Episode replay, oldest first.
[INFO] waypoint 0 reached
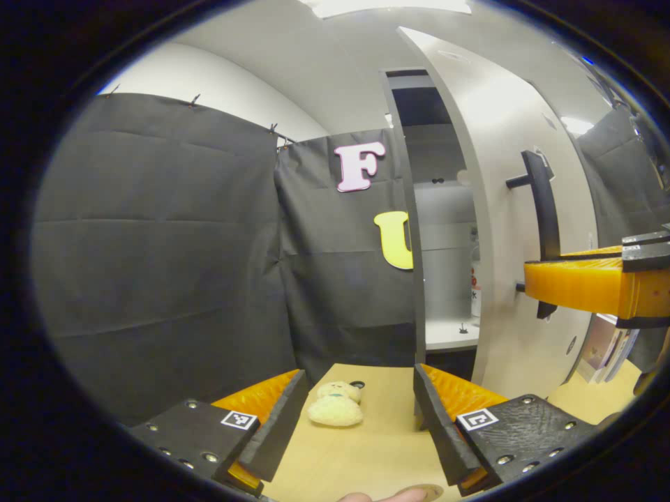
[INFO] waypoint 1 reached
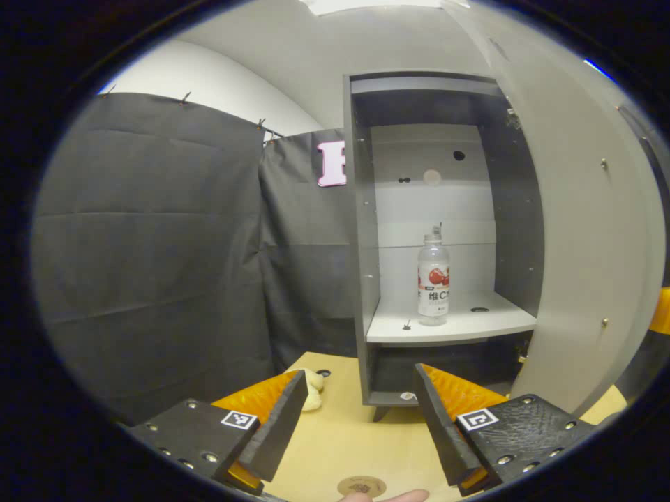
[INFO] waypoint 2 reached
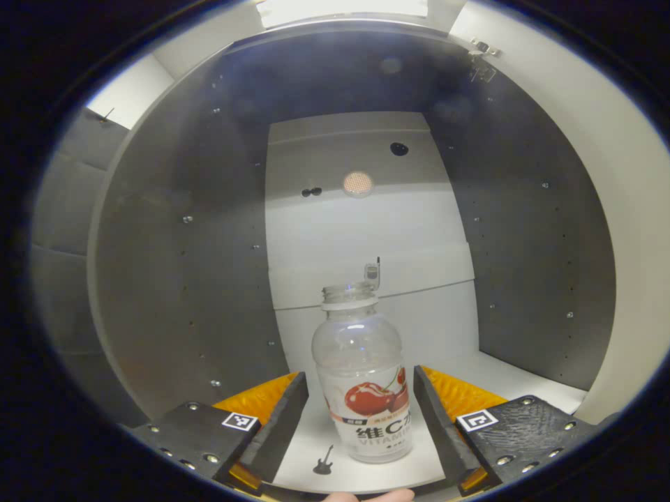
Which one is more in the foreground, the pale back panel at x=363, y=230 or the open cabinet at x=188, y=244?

The open cabinet is closest.

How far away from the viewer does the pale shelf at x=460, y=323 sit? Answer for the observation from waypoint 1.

It's roughly 0.382 m from the lens.

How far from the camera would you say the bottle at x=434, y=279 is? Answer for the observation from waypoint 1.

0.398 m, roughly.

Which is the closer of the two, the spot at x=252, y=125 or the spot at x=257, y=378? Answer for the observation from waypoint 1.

I'd say the spot at x=257, y=378.

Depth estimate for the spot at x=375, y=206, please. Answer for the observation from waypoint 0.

Estimated at 1.054 m.

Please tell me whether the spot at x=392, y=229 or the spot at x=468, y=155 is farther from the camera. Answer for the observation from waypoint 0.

Farther: the spot at x=392, y=229

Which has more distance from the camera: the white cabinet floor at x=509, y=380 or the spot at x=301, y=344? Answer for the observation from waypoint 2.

The spot at x=301, y=344 is more distant.

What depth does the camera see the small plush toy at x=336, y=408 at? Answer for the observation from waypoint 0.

I'd say 0.466 m.

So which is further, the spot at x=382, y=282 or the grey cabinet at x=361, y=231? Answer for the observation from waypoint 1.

The spot at x=382, y=282 is deeper.

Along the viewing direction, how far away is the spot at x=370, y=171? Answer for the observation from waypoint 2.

Depth: 0.395 m.

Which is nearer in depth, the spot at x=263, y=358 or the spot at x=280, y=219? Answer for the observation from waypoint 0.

The spot at x=263, y=358 is closest.

